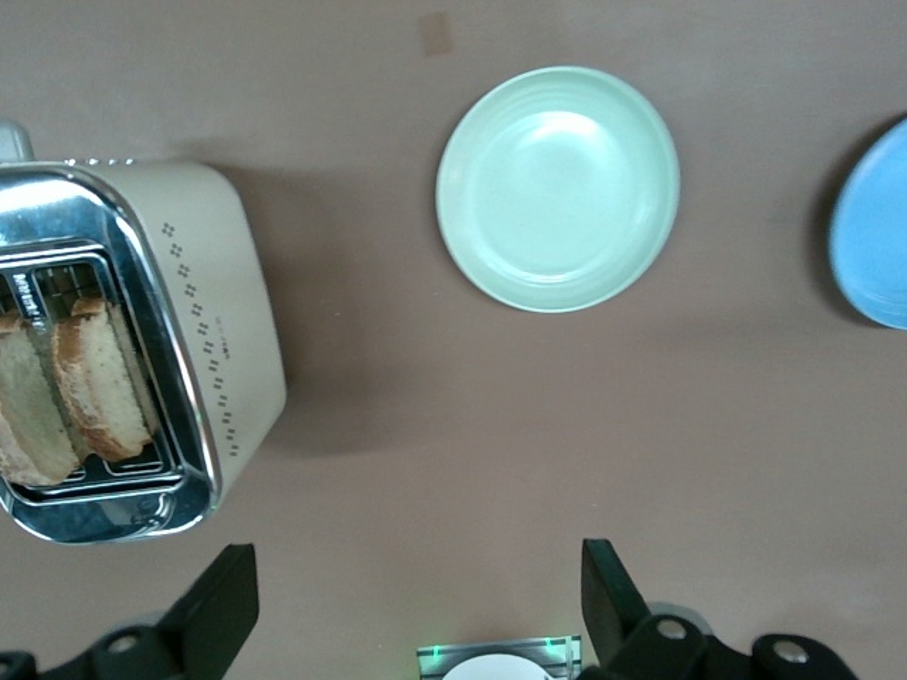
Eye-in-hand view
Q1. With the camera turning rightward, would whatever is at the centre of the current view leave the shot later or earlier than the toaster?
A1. later

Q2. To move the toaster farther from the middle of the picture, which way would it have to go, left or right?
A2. left

